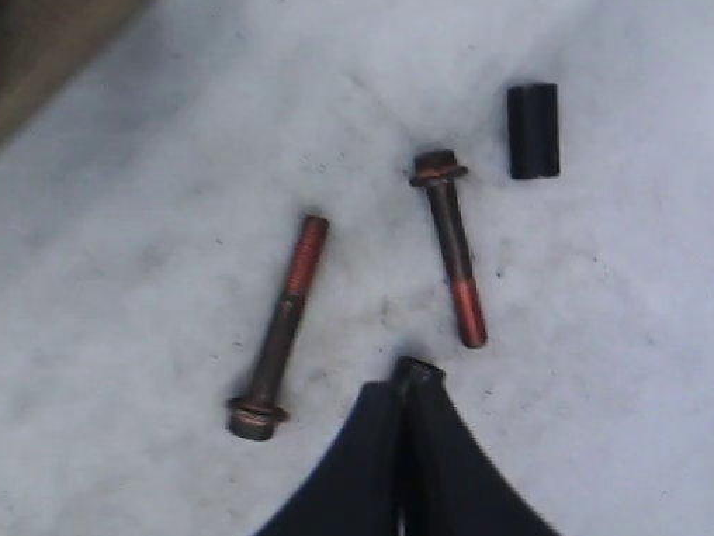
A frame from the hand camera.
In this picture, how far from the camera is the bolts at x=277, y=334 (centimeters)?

22.9

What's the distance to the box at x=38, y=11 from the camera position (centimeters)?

20.7

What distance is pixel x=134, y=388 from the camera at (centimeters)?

22.7

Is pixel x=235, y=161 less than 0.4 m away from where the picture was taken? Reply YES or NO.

YES

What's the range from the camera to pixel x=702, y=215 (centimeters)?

28.3

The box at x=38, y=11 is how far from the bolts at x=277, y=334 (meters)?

0.120

